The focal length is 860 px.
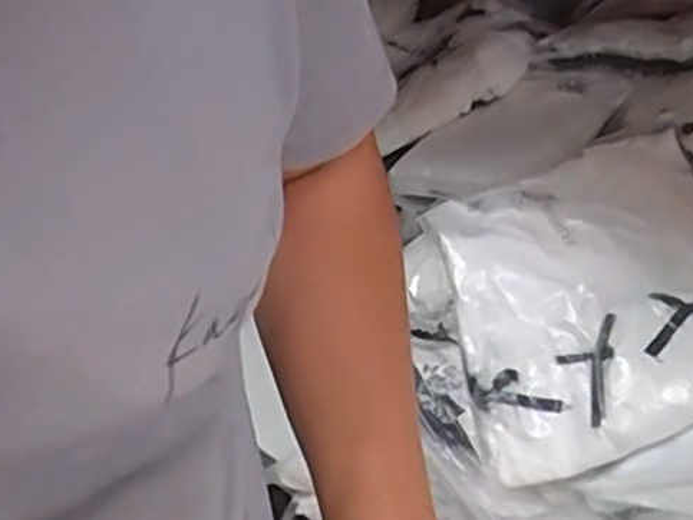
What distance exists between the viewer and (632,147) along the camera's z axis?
715mm

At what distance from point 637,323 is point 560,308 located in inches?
2.28

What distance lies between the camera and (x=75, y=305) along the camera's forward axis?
19.7cm

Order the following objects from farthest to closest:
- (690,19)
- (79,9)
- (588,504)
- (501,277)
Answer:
1. (690,19)
2. (501,277)
3. (588,504)
4. (79,9)

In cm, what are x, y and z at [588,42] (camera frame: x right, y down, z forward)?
(23.4, -21.0, 82.1)

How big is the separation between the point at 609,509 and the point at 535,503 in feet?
0.179

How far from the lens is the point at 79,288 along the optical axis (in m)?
0.196

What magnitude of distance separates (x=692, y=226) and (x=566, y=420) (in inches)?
8.27

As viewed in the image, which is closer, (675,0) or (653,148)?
(653,148)

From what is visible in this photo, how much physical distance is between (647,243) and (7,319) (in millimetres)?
592

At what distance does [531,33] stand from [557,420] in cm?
39.4

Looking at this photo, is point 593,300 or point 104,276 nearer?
point 104,276

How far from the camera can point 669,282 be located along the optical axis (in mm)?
662

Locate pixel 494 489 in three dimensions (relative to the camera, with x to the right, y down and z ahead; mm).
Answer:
(106, 164, 612)

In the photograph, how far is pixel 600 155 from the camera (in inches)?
28.39

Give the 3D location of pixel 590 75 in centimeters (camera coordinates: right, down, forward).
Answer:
(22.5, -17.0, 78.5)

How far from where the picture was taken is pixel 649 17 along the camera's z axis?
83.7 cm

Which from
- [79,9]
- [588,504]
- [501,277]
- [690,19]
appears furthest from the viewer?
[690,19]

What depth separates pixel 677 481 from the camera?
54.8cm

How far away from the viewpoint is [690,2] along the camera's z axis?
32.41 inches

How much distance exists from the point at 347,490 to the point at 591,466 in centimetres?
30.6

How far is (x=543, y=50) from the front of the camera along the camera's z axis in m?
0.806

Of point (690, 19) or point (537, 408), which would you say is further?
point (690, 19)
